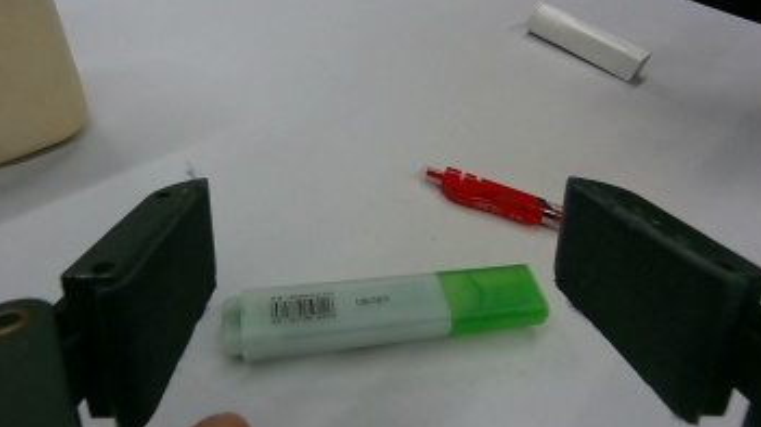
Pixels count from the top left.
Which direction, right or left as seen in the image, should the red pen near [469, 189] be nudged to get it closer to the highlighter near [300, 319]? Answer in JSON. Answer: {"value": "left"}
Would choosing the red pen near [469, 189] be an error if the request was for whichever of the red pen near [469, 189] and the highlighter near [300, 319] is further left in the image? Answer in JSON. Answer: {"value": "yes"}
